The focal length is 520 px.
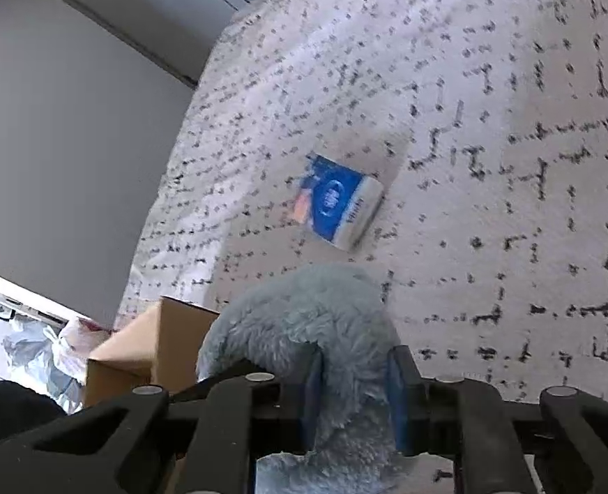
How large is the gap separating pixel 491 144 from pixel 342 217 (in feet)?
0.353

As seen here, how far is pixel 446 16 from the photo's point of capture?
381 millimetres

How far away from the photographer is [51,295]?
4.742ft

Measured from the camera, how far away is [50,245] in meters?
1.457

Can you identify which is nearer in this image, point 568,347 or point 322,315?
point 322,315

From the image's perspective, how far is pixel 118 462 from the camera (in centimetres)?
6.7

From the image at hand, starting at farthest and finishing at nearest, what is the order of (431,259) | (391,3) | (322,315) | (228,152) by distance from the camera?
1. (228,152)
2. (391,3)
3. (431,259)
4. (322,315)

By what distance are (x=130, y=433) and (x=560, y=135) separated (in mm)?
271

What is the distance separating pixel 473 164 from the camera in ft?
0.996

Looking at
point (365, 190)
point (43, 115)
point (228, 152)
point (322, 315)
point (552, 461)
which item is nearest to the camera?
point (552, 461)

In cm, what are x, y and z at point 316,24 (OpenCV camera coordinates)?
(1.0, -25.8, 56.7)

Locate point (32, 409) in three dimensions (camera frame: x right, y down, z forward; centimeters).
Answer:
(-67.5, 40.0, 111.3)

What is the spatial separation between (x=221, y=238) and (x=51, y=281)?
1.162 m

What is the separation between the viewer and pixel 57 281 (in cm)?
146.5

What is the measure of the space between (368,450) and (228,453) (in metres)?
0.077

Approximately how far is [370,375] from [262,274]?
31.8cm

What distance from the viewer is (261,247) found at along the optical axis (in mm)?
462

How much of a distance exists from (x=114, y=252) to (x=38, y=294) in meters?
0.294

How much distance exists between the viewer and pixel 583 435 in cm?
6.8

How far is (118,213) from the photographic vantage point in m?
1.627

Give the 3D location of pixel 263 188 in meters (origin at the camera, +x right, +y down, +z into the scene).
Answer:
(-0.039, -0.056, 0.496)

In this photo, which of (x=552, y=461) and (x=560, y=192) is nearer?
(x=552, y=461)

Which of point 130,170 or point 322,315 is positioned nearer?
point 322,315
